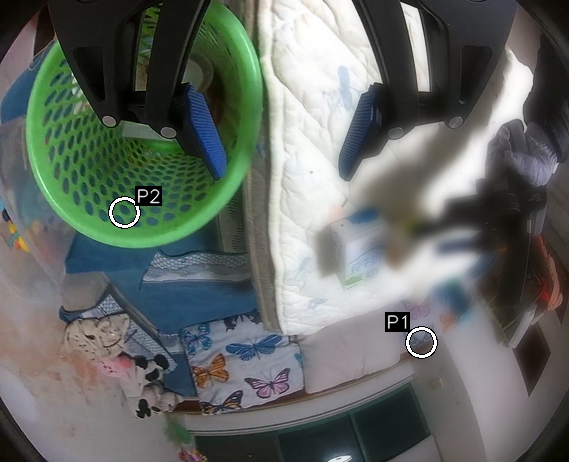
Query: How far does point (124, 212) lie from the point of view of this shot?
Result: 22 centimetres
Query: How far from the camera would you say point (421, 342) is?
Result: 98 centimetres
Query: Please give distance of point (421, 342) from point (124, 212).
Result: 144 centimetres
